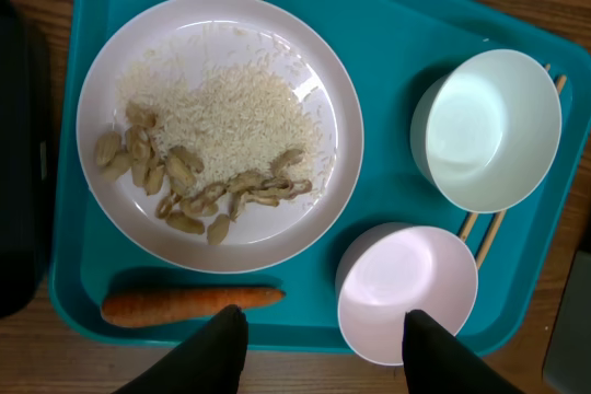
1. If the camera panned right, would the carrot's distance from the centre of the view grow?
yes
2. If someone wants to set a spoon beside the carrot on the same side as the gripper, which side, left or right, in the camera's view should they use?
right
